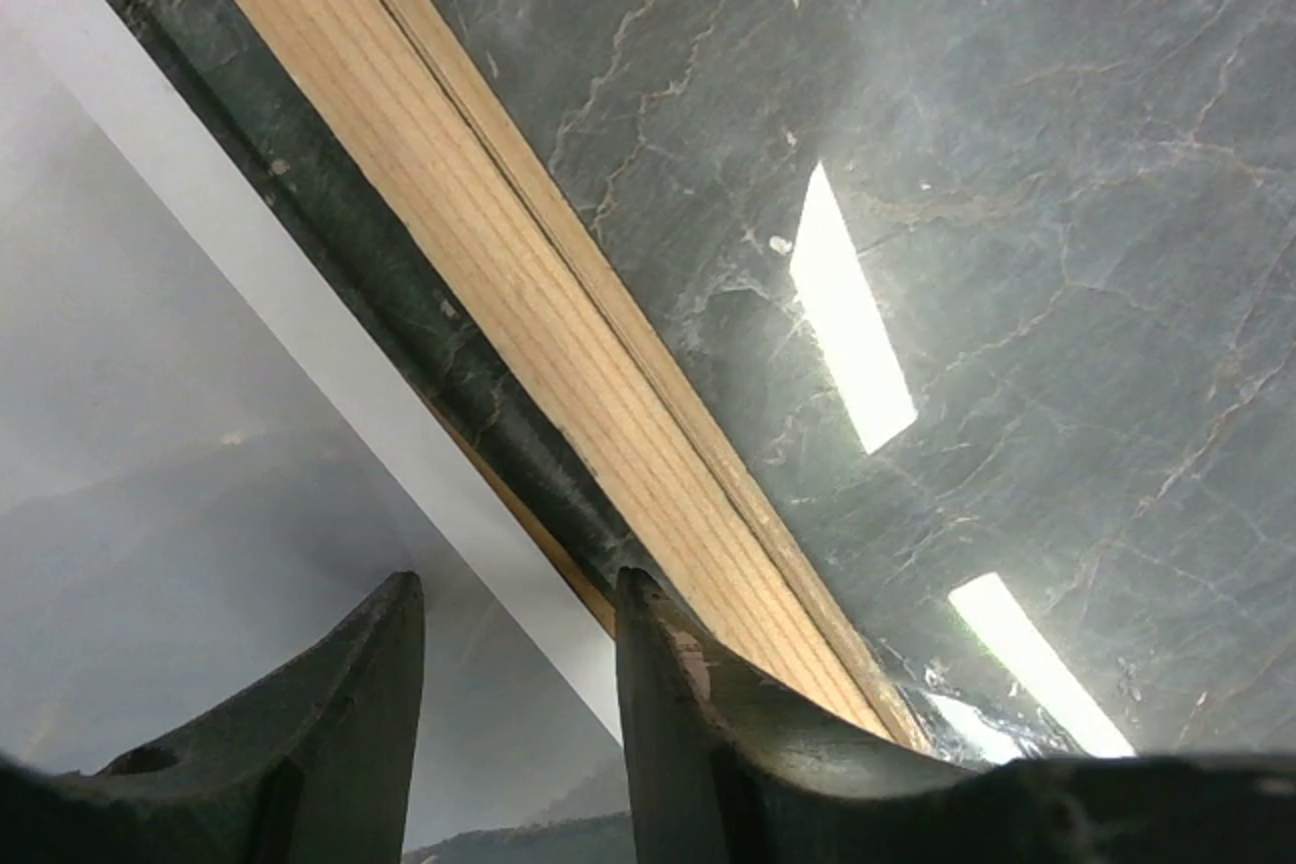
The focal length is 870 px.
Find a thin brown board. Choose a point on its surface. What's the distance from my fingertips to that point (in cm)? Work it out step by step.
Where the fingertips would meet: pixel (516, 591), depth ~ 14.9 cm
Thin brown board: pixel (375, 61), depth ~ 12.2 cm
Ahead = object depth - fingertip depth = 12.2 - 14.9 = -2.7 cm
Right of the fingertips ~ -2.0 cm
Down from the fingertips ~ -7.8 cm
Total distance = sqrt(ahead**2 + right**2 + down**2) = sqrt((-2.7)**2 + (-2.0)**2 + (-7.8)**2) = 8.5 cm
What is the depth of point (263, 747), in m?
0.077
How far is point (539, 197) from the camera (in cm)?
13.0
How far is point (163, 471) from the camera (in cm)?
14.4
